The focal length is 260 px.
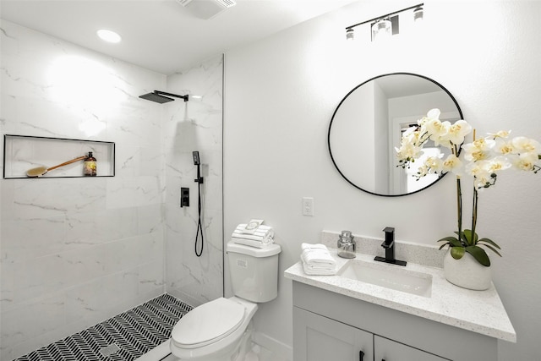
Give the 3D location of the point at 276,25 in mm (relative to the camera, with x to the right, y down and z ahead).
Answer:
(47, -1137, 1906)

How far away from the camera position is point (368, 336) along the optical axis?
1123 millimetres

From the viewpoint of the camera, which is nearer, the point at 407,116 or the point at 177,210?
the point at 407,116

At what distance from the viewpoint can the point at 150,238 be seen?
275 centimetres

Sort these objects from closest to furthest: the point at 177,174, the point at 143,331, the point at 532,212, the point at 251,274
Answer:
1. the point at 532,212
2. the point at 251,274
3. the point at 143,331
4. the point at 177,174

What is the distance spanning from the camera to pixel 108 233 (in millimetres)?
2408

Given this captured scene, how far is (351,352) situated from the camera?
117 cm

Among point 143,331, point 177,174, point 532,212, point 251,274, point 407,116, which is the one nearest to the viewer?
point 532,212

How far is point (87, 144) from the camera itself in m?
2.32

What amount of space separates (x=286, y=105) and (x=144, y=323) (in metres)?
2.27

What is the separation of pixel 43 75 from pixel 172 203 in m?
1.50

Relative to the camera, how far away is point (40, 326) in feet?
6.60

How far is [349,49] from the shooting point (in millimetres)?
1667

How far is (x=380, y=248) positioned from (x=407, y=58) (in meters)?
1.11

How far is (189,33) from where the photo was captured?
2.03 meters

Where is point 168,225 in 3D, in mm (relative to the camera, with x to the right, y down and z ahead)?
(-1119, 492, 2850)

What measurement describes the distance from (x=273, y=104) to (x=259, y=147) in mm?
352

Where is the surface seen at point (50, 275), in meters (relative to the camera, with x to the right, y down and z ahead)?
(-1.75, 0.75, 2.06)

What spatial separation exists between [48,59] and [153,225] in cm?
168

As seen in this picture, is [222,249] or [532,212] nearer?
[532,212]

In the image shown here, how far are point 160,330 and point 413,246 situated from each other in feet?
6.99

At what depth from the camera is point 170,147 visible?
2809mm
